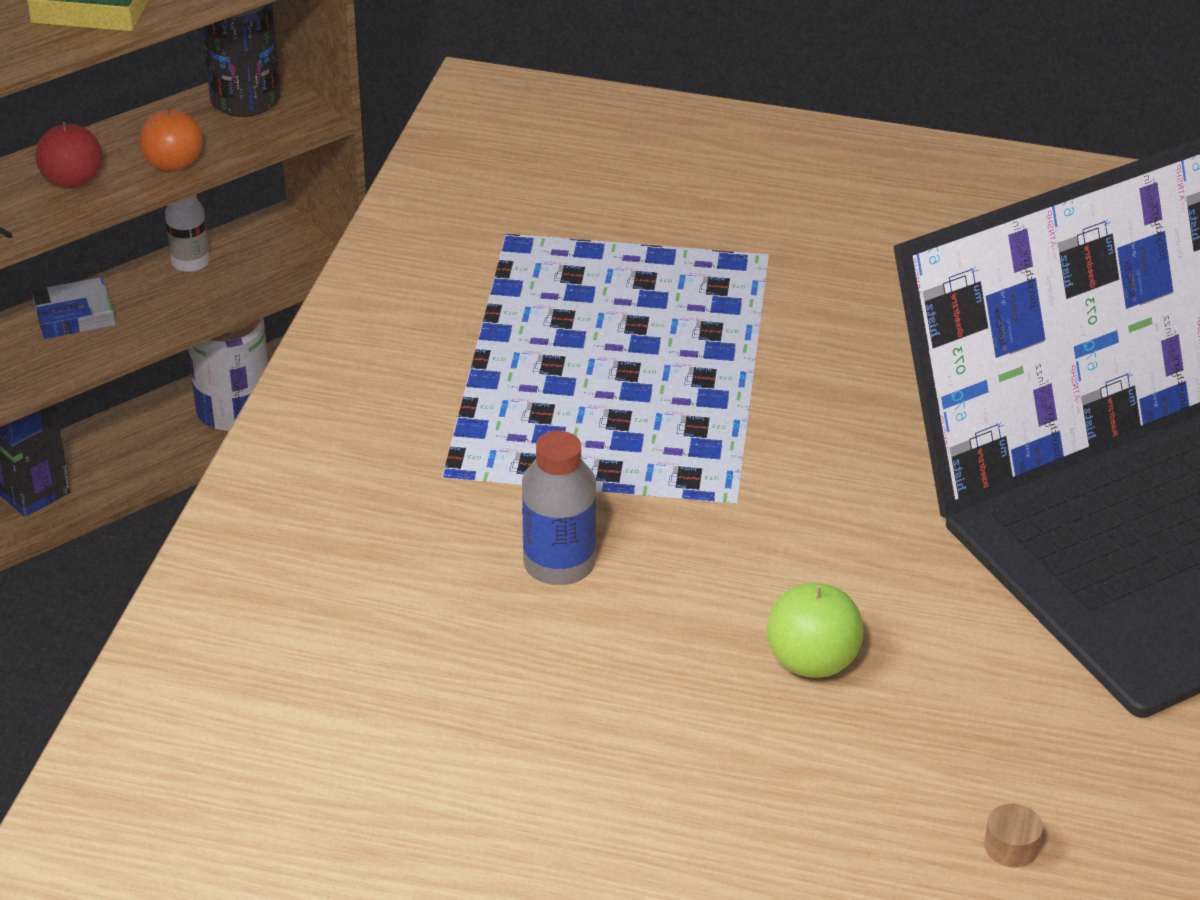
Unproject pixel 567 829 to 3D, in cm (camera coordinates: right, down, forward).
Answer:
(-2.0, 23.3, 157.7)

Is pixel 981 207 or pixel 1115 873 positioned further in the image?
pixel 981 207

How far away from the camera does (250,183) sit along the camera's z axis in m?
3.38

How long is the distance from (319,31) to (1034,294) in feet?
3.92

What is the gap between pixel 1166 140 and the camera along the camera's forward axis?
11.368 feet

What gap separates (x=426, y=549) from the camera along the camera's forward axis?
176.7cm

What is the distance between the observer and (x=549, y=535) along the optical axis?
1712mm

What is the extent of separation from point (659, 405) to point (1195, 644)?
43.2 cm

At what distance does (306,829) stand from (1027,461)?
575 millimetres

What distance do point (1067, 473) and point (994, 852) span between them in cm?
35.5

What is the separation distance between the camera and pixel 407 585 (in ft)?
5.71

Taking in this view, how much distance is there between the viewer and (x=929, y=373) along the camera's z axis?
1.75 m

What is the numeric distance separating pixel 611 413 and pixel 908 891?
0.48 m

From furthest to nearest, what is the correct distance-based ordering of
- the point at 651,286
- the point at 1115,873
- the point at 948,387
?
the point at 651,286, the point at 948,387, the point at 1115,873

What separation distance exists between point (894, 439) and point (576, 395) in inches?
9.26

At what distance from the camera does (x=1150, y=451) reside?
183.0 cm

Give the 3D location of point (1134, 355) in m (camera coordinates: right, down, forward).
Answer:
(0.379, -0.067, 1.825)

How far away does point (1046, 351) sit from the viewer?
178.9 centimetres

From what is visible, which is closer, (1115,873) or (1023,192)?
(1115,873)

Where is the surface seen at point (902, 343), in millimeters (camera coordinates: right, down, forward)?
(229, -81, 1944)

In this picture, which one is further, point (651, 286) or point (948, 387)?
point (651, 286)

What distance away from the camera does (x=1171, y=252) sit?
182.2 centimetres

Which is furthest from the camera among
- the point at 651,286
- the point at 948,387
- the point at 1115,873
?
the point at 651,286
